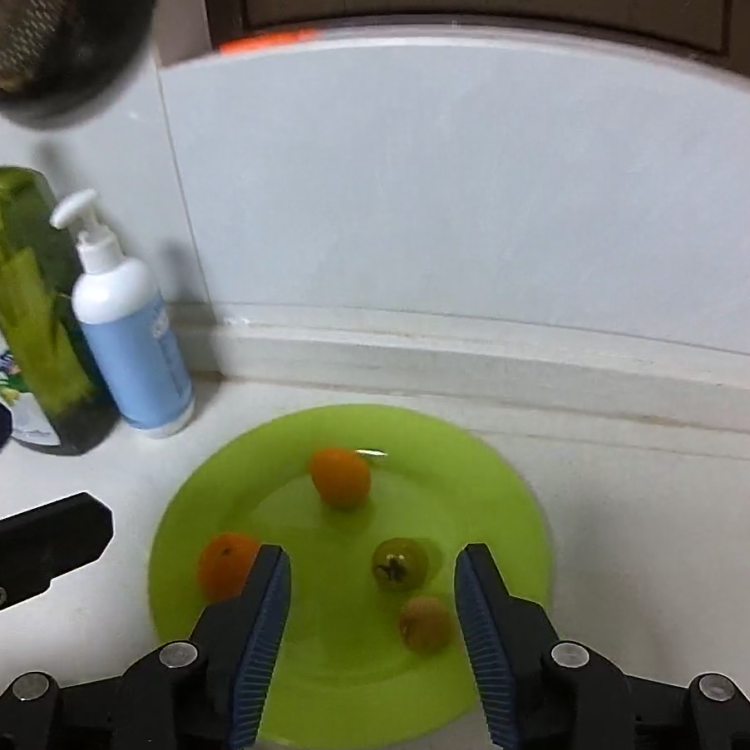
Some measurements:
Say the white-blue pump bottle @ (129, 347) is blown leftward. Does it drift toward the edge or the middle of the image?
The edge
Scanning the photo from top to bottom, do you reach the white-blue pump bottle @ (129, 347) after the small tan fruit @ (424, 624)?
No
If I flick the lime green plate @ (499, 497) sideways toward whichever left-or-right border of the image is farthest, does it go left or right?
Left
